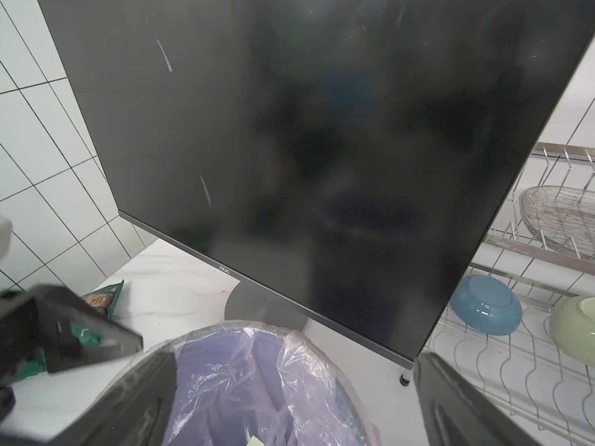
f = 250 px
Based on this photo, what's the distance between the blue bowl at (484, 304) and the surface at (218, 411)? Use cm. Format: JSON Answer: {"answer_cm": 46.9}
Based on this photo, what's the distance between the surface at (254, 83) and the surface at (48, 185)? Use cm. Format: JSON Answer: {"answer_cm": 63.0}
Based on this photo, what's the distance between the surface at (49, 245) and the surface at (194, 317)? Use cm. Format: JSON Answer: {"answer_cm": 39.4}
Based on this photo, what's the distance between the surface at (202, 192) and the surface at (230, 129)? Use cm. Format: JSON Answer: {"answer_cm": 11.0}
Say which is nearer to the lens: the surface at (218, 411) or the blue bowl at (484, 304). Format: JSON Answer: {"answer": "surface at (218, 411)"}
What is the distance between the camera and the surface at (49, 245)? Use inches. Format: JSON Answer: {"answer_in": 23.8}
